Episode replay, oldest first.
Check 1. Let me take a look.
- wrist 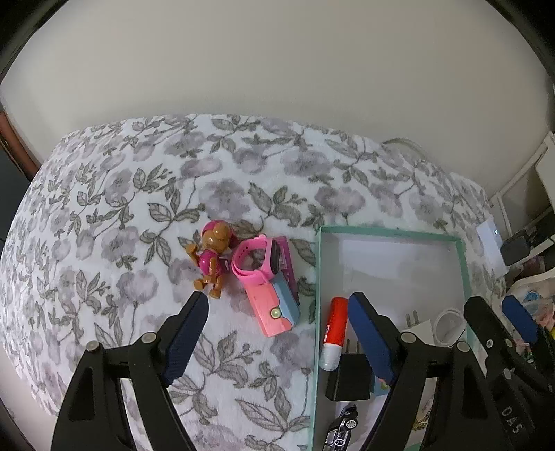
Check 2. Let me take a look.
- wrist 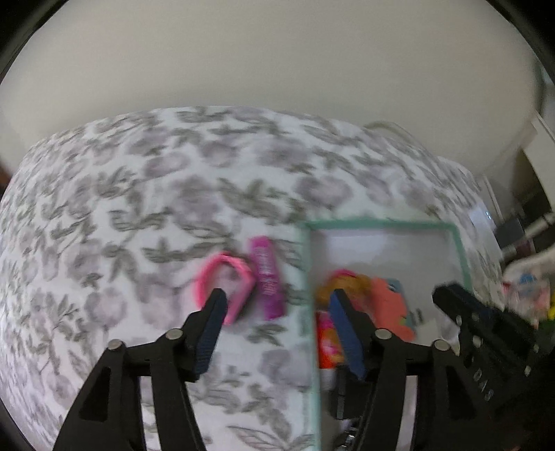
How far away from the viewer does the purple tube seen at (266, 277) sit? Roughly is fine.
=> 8 in
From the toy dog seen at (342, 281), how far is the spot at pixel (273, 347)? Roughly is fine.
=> 3 in
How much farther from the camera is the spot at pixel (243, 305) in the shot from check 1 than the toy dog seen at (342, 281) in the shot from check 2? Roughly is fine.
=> 2 in
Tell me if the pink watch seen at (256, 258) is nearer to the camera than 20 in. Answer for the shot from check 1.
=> yes
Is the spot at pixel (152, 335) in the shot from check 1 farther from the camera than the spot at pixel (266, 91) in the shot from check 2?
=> no
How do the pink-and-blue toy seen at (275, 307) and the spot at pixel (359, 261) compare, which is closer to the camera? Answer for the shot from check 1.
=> the pink-and-blue toy seen at (275, 307)
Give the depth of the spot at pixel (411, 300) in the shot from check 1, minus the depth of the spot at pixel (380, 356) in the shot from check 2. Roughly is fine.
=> 6 in
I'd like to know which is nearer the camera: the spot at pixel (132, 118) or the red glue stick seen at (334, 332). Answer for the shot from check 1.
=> the red glue stick seen at (334, 332)
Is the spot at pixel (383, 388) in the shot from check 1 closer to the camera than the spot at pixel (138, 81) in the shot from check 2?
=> yes
